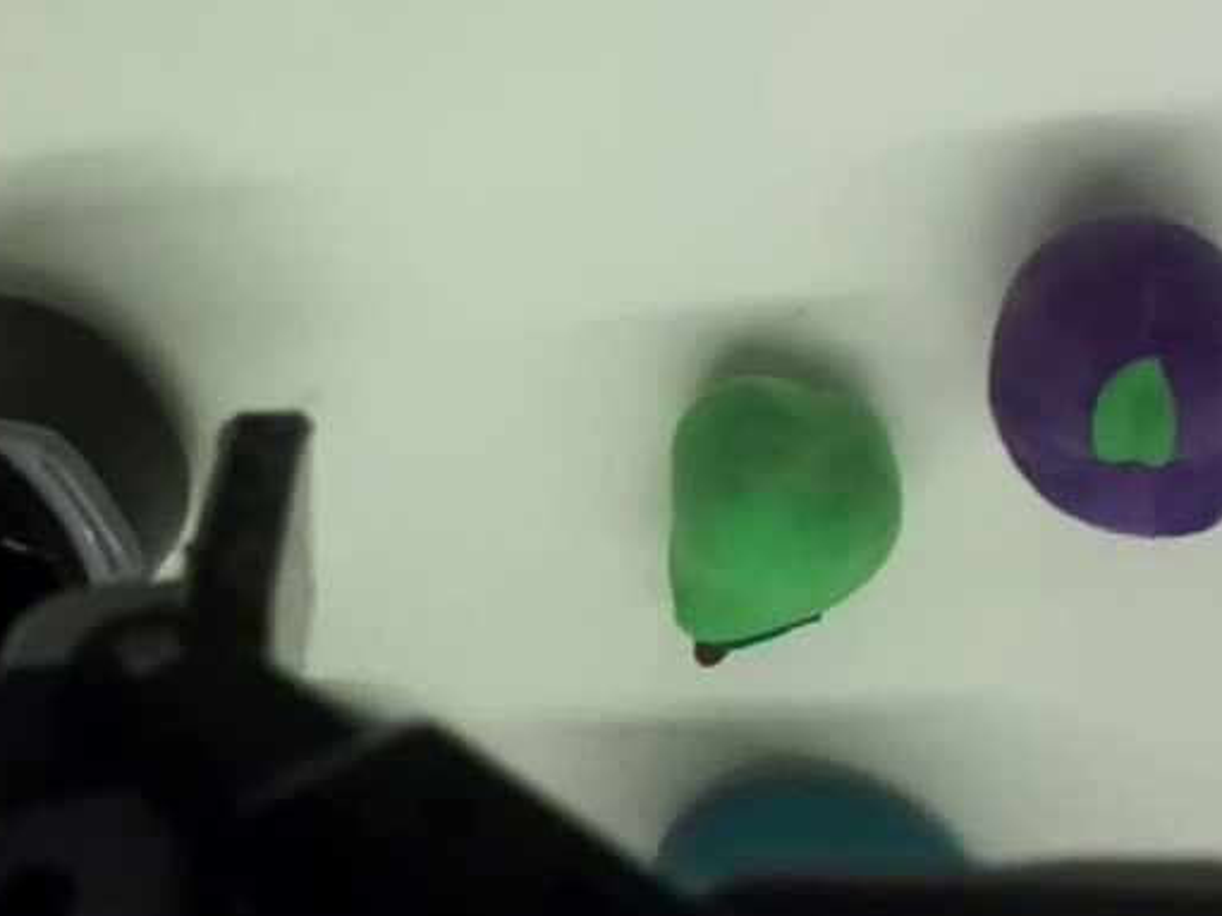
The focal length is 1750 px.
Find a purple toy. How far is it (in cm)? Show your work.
Location: (1134, 343)
Edge pixels: (1131, 218), (1131, 534)
Span in pixels = 534 - 218 = 316 px
Actual span: about 7.5 cm
Depth = focal length * actual span / span in pixels = 1750 * 7.5 / 316 = 41.5 cm
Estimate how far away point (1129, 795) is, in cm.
52.9
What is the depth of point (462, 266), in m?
0.50
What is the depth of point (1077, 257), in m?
0.41
